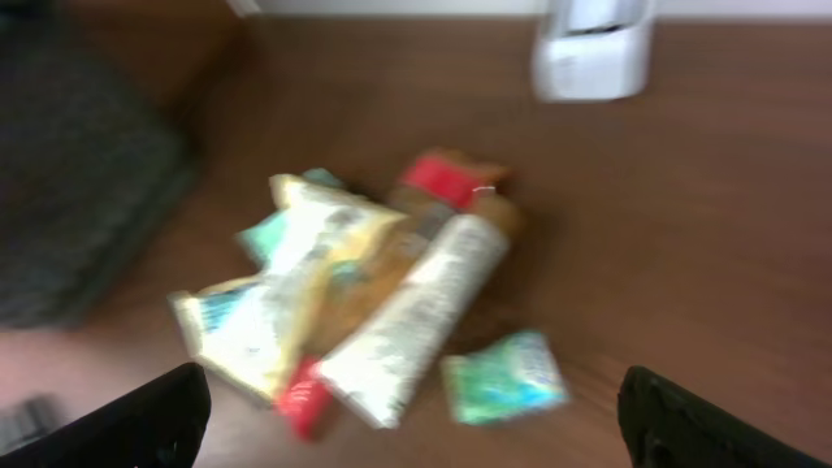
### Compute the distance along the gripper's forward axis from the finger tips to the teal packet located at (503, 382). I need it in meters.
Moving straight along its axis, the tool tip reaches the level of the teal packet located at (503, 382) after 0.162 meters.

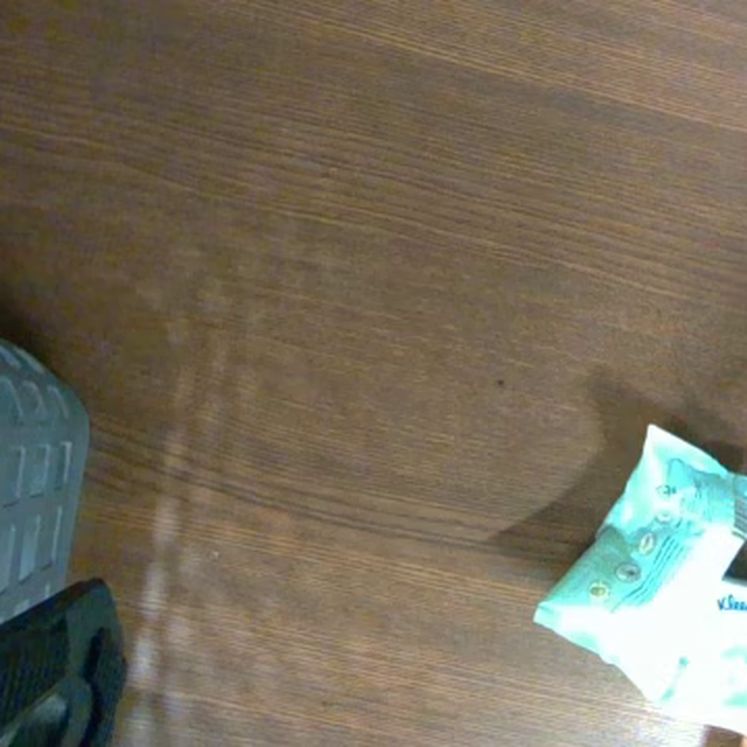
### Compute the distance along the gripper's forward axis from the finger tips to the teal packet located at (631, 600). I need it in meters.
Moving straight along its axis, the tool tip reaches the level of the teal packet located at (631, 600) after 0.182 meters.

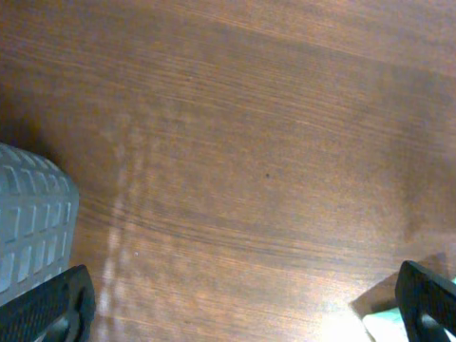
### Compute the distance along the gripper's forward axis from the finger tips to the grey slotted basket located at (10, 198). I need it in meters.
Moving straight along its axis, the tool tip reaches the level of the grey slotted basket located at (10, 198) after 0.122 meters.

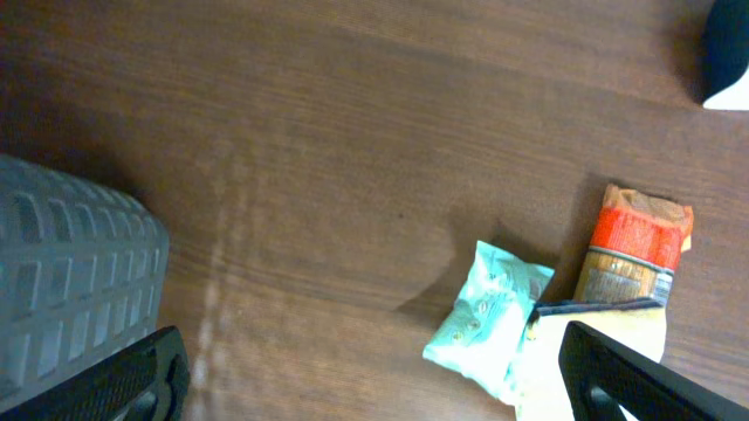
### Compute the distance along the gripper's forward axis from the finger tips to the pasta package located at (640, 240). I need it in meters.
Moving straight along its axis, the tool tip reaches the level of the pasta package located at (640, 240) after 0.235 meters.

